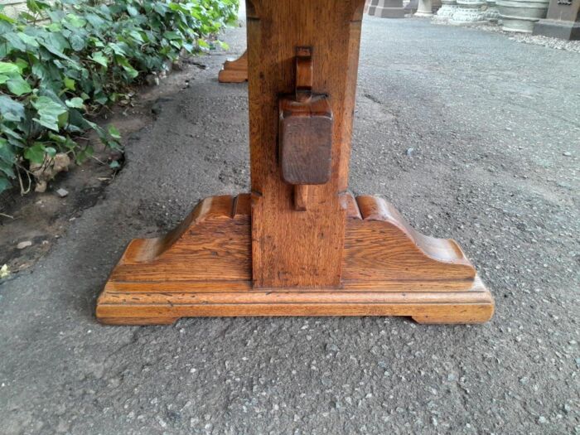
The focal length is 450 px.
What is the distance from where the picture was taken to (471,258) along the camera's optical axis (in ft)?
5.19

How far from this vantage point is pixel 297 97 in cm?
96

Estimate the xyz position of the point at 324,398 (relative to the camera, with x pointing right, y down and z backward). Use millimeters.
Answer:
(79, 415, -1040)

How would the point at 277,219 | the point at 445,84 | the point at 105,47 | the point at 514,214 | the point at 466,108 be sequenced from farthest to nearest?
the point at 445,84 > the point at 466,108 > the point at 105,47 > the point at 514,214 > the point at 277,219

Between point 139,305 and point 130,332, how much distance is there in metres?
0.08

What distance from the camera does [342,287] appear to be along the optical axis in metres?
1.22

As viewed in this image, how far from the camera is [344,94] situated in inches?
40.0

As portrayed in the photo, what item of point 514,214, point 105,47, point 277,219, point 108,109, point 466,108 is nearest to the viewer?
point 277,219

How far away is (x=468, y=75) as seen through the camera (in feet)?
14.0

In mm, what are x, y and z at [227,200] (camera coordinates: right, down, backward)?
(-170, -45, -1231)

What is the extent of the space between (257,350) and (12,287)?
2.57 feet

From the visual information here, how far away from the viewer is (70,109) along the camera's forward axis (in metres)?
1.92

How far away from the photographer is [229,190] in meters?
2.05

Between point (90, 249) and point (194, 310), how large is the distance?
556 millimetres

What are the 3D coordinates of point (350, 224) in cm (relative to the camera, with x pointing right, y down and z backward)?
(16, 2, -116)

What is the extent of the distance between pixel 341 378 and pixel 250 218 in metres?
0.45

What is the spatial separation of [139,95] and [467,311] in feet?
8.92

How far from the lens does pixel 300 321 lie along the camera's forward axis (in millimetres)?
1257

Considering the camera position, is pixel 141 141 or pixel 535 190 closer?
pixel 535 190

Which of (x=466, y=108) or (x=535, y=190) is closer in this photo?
(x=535, y=190)

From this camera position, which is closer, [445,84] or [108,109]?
[108,109]

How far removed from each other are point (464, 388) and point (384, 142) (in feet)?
5.78

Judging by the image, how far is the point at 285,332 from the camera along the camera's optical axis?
4.00 feet
